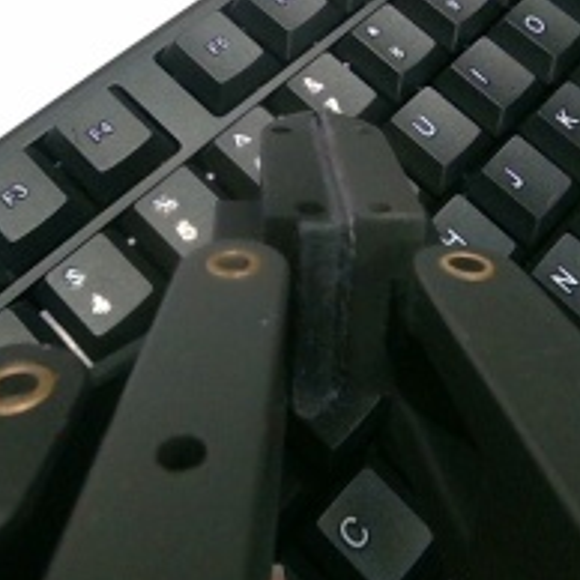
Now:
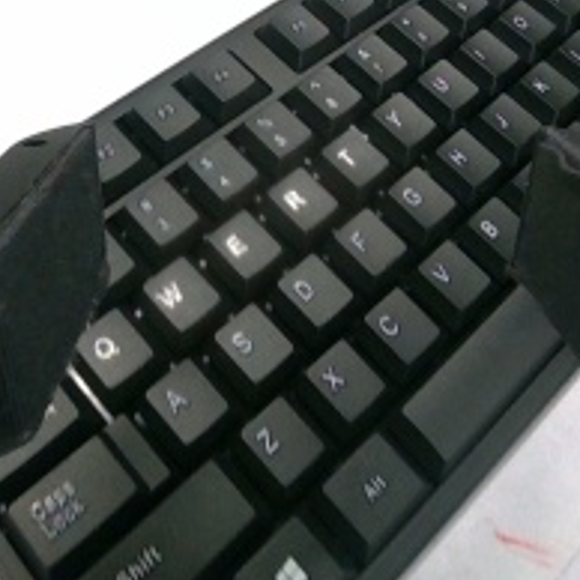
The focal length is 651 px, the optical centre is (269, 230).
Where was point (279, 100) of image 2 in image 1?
[190, 161]
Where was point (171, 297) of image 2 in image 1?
hidden
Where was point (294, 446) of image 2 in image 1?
out of view
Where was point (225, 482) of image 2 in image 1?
out of view
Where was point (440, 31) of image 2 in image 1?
[424, 43]
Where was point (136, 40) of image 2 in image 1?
[0, 65]
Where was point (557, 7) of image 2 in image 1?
out of view
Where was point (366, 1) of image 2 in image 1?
[316, 3]
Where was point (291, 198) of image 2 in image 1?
hidden
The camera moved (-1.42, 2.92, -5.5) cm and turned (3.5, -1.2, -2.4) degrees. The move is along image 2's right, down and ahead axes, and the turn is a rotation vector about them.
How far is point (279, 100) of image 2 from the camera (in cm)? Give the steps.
Same point in image 1: (190, 161)
Lens distortion: small
Without the rotation = (190, 161) rotated by (-3.5, 1.2, 2.4) degrees = (206, 198)
Shift in y = 198 - 100 = 98 px
Pixels from centre = 198 - 230 = -32 px
Depth = (focal length * move down - pixels from centre * move ahead) / shift = (651 * 2.92 - (-32) * (-5.5)) / 98 = (1900.92 - 176) / 98 = 1724.92 / 98 = 17.6 cm
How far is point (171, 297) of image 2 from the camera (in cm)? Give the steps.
Same point in image 1: hidden, so can't triangulate
Depth by eye ~ 14.4 cm
